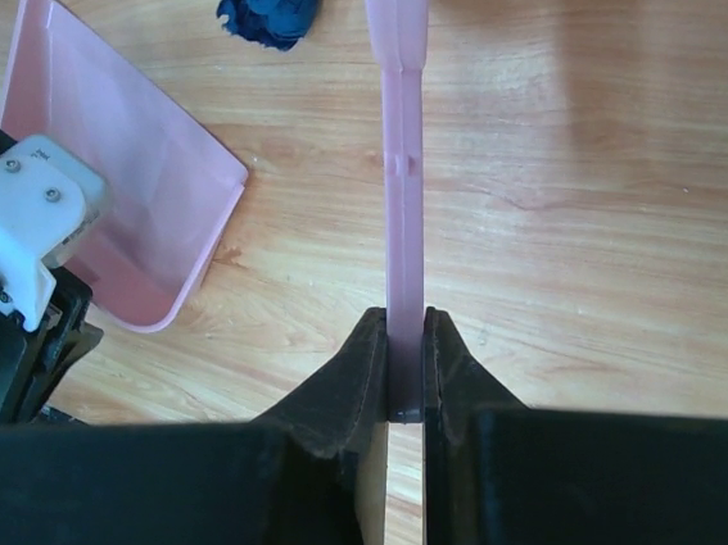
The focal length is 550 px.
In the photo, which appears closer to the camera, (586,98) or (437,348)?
(437,348)

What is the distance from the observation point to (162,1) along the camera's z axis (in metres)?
0.235

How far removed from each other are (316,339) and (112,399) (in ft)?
0.831

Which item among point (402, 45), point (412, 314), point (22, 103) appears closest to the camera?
point (402, 45)

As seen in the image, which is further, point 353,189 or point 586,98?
point 353,189

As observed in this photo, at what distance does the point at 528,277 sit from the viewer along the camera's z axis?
19.9 centimetres

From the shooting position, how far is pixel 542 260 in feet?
0.633

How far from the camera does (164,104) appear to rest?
26.2cm

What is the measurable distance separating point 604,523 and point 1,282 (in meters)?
0.265

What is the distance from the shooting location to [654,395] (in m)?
0.193

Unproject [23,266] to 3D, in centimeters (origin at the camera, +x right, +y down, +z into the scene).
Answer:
(-13.2, -0.3, 22.4)

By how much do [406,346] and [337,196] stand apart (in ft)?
0.405

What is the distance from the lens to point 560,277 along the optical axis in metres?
0.192

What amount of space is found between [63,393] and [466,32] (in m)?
0.482

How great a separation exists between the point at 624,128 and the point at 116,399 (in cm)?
42.2

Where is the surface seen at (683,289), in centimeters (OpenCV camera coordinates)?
(10.3, 0.5, 17.0)

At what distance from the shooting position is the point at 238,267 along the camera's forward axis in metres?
0.289

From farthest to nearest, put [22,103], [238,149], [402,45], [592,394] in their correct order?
[22,103], [238,149], [592,394], [402,45]

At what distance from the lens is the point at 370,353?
0.362 feet

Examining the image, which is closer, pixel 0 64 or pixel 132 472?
pixel 132 472

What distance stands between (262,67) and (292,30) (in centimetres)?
3.5

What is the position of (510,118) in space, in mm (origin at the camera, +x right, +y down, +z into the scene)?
(48, -50, 176)

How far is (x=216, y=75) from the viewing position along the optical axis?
9.33 inches
